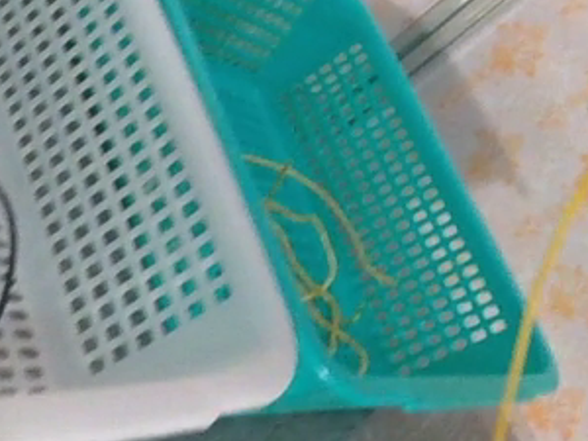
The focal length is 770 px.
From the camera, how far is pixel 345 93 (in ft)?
2.025

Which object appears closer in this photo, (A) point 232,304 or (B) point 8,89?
(A) point 232,304

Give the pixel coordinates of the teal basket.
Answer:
(434, 375)

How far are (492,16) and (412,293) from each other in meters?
0.303

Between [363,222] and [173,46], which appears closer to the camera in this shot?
[173,46]

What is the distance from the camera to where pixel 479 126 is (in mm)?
731

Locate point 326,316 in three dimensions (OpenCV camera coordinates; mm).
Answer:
(21, 66, 531)

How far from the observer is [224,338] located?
0.303 m

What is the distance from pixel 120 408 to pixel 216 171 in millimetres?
137

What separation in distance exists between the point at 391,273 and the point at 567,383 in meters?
0.207

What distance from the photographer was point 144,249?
334 millimetres

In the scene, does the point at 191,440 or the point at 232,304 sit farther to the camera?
the point at 191,440

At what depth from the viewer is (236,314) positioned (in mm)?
305

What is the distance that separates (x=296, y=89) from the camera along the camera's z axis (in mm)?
640

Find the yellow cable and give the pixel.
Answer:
(532, 308)

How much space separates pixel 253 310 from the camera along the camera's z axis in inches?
11.93

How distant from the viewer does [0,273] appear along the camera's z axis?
1.113 feet

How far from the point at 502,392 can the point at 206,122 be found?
218 millimetres

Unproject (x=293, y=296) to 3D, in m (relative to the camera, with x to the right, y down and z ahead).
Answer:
(-0.001, 0.032, 0.320)
